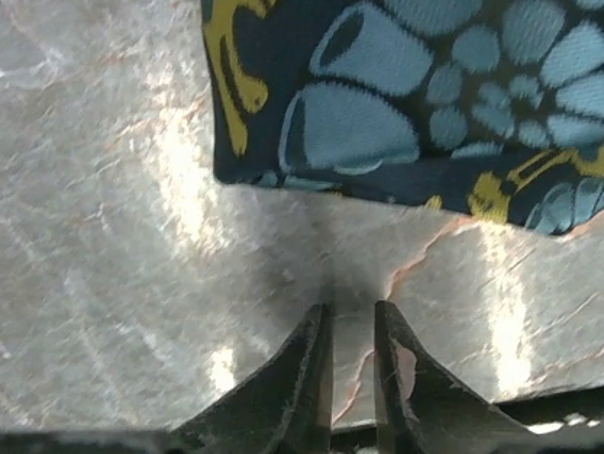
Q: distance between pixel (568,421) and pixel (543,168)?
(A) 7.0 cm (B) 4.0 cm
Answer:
A
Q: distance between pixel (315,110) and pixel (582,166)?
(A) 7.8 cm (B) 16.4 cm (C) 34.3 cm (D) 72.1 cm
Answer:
A
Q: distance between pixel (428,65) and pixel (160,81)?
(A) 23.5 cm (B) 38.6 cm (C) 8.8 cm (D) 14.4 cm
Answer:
C
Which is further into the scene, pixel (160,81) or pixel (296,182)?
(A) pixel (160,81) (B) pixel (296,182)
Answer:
A
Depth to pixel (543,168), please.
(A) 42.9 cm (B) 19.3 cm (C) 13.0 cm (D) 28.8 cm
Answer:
C
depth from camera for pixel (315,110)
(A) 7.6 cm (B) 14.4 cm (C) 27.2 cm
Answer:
A
